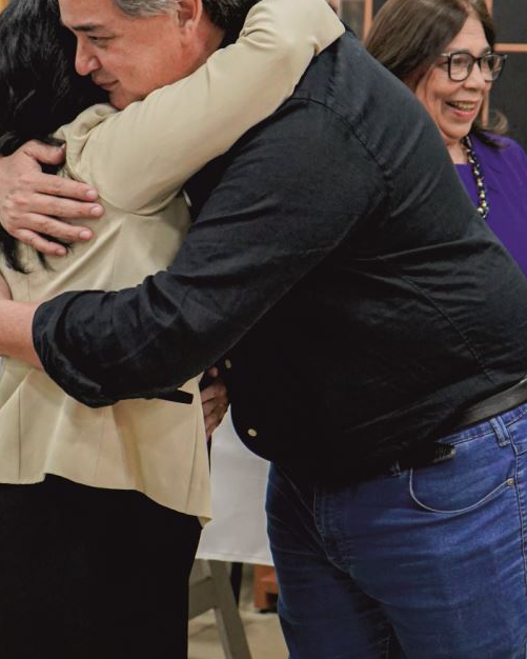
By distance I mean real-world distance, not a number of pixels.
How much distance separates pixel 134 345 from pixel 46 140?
28 cm

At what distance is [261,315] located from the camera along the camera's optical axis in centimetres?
142

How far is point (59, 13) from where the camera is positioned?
4.91ft

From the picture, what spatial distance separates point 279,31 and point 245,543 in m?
1.36

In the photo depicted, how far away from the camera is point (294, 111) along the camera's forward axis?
1408 mm

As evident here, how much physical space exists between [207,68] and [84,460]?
44 cm

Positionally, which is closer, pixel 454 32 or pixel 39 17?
pixel 39 17

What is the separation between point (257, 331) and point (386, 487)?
23 cm

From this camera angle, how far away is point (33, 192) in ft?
4.80

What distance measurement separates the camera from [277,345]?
1560mm

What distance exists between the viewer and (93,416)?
1.51 m

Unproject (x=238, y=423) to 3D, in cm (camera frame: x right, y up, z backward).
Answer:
(-3, -11, -168)

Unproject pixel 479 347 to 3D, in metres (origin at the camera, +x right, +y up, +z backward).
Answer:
(0.24, -0.02, -1.54)

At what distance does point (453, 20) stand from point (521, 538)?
3.64 ft

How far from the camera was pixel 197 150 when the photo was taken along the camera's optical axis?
1.38 metres

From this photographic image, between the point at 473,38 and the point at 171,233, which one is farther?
the point at 473,38

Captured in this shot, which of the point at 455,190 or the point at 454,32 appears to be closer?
the point at 455,190

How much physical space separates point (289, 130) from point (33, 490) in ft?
1.64

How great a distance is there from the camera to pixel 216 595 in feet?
10.7

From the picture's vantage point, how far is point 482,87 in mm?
2377

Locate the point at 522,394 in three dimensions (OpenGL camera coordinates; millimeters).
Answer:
(293, -73, -1586)
